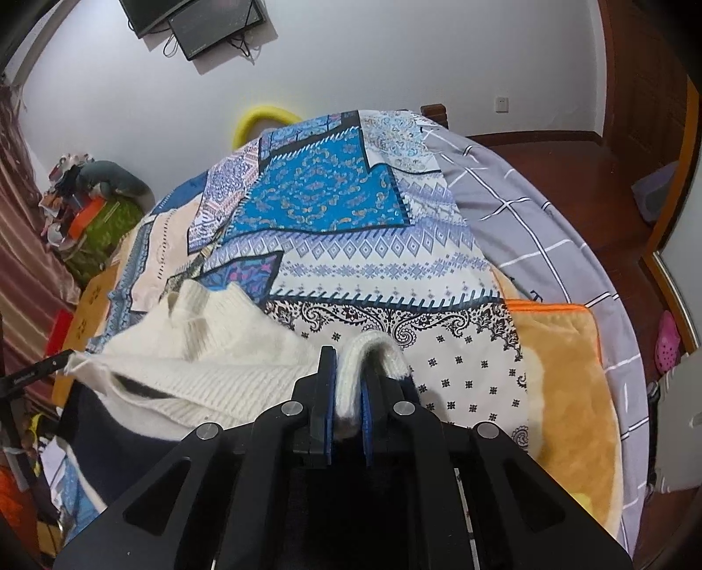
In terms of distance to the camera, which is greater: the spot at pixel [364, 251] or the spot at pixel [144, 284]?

The spot at pixel [144, 284].

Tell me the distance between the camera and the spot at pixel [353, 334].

Around 221 mm.

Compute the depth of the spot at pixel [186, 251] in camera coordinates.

Around 483 mm.

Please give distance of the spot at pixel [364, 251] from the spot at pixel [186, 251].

Around 402 mm.

